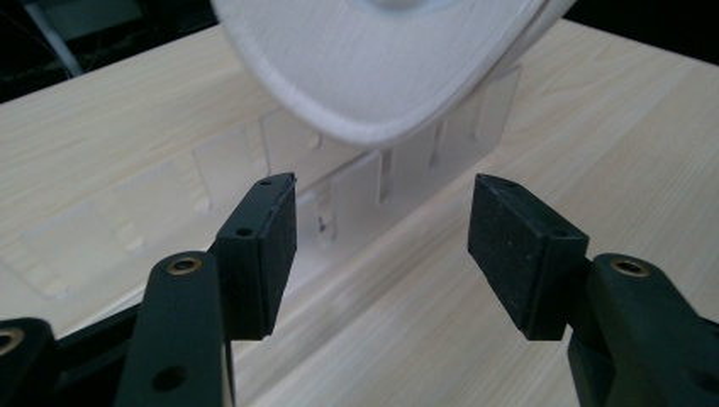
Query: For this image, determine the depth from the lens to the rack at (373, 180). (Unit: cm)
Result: 18.5 cm
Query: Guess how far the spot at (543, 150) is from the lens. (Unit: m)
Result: 0.268 m
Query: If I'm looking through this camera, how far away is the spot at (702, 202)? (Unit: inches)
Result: 9.1 in
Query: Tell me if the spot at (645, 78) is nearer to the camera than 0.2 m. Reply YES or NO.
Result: NO
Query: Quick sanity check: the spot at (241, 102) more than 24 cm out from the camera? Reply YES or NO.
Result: YES
